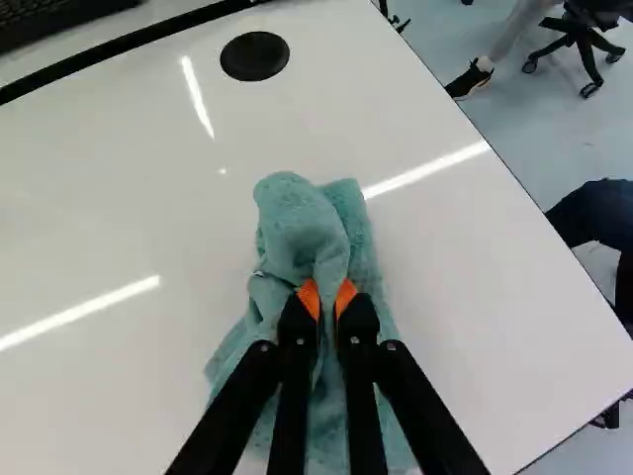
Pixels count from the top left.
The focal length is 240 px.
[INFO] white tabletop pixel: column 119, row 213
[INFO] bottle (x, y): No bottle in view
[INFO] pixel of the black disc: column 255, row 56
